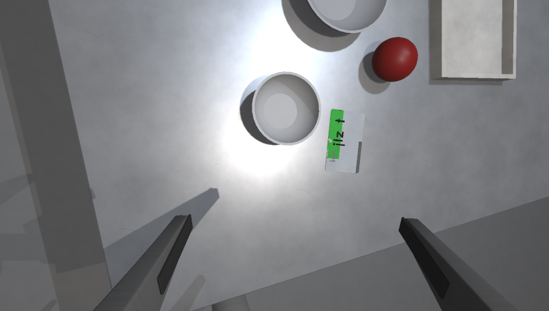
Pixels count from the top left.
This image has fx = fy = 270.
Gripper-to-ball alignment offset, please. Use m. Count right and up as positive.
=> (0.137, 0.057)
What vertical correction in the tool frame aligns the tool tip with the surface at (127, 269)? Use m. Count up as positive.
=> -0.159
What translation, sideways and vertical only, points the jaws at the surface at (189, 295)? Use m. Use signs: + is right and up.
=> (-0.116, -0.205)
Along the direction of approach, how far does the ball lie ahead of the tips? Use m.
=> 0.248
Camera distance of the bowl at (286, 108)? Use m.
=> 0.342
